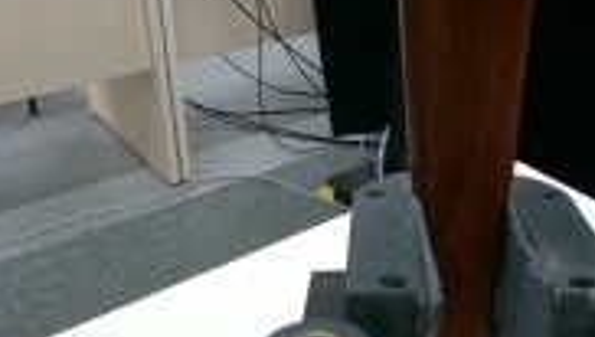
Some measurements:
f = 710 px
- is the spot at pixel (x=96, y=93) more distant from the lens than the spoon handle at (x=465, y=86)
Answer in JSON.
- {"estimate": true}
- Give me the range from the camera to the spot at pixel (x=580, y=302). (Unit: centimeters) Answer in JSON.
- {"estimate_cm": 6.9}
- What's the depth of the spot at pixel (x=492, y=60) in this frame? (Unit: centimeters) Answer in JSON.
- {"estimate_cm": 7.2}
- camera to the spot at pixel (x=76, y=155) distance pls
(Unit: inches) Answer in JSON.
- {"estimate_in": 81.5}
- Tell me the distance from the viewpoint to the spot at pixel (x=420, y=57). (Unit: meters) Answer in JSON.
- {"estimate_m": 0.075}
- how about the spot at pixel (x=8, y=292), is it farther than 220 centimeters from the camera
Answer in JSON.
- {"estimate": false}
